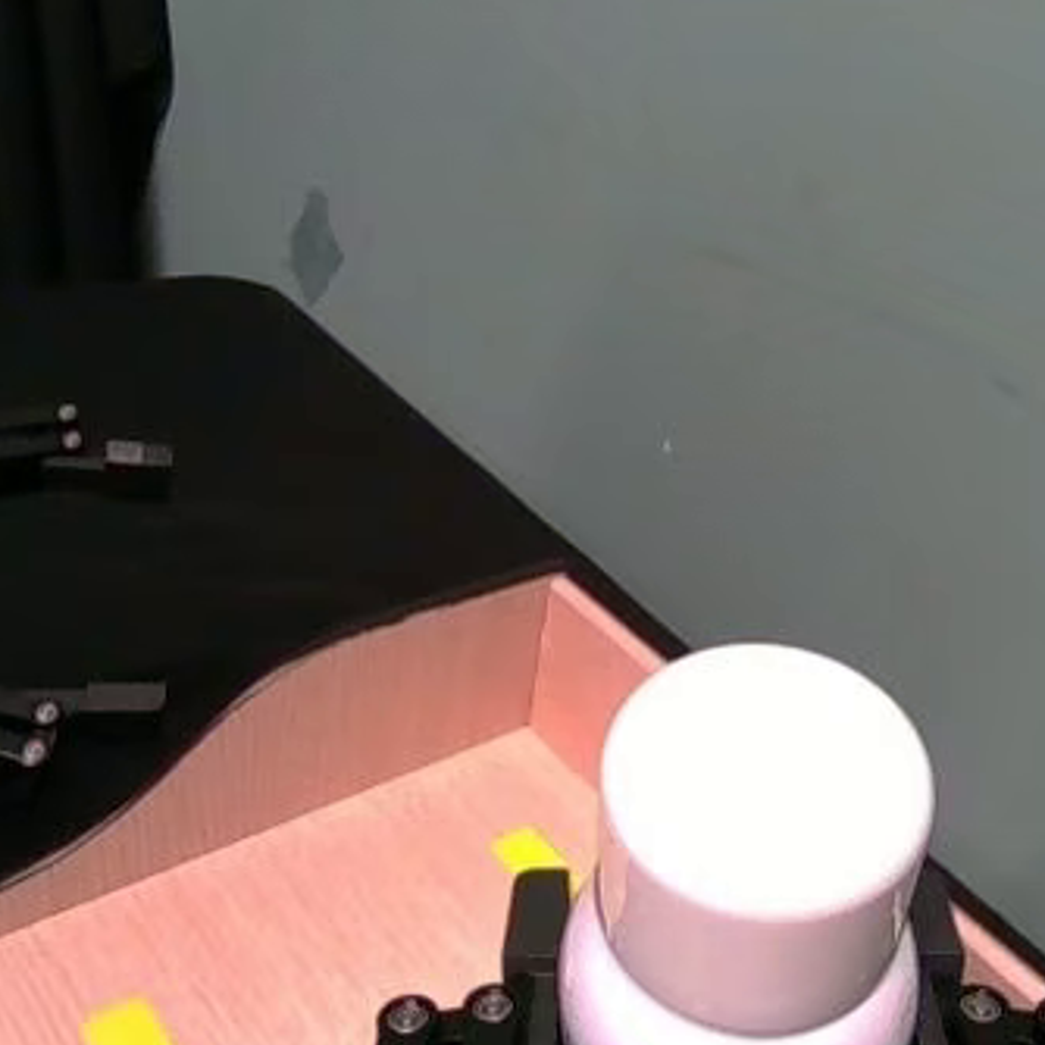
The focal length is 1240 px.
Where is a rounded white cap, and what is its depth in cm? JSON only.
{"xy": [764, 774], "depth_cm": 12.5}
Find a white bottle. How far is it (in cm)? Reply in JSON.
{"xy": [736, 952], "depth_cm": 11.7}
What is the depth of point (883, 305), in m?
0.444
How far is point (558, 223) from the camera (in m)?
0.581
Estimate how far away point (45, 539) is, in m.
0.544
